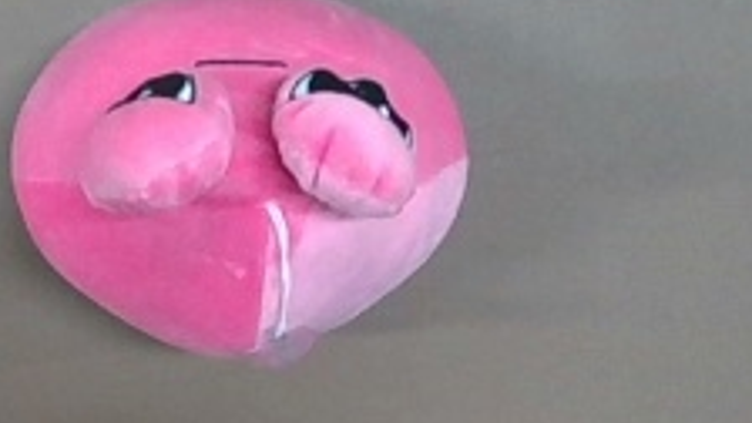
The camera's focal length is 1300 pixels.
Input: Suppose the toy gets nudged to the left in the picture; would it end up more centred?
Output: no
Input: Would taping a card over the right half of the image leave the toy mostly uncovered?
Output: yes
